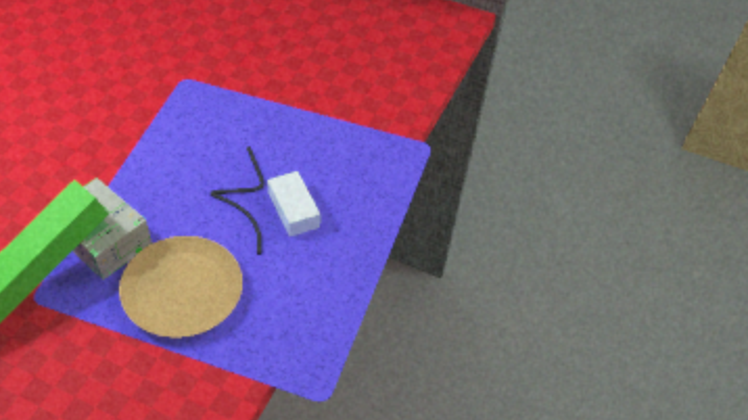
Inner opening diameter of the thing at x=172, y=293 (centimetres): 15.4
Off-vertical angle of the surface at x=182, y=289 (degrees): 90
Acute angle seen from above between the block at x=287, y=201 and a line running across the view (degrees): 65
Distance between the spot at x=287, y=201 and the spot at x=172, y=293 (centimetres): 19.9
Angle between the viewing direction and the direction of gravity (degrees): 40
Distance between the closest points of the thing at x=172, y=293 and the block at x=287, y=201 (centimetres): 8.5
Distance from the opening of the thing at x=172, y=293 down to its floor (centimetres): 1.2
